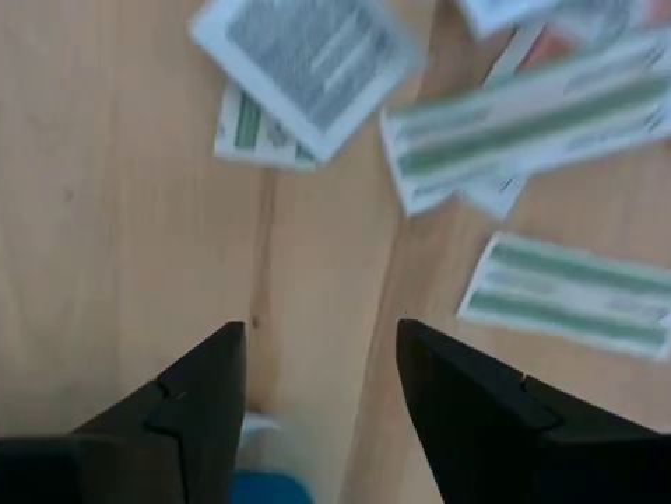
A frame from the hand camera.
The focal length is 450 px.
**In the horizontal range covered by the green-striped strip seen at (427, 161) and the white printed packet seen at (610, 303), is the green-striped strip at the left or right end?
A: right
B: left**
B

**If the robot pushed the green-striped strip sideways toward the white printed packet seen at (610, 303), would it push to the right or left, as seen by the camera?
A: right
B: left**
A

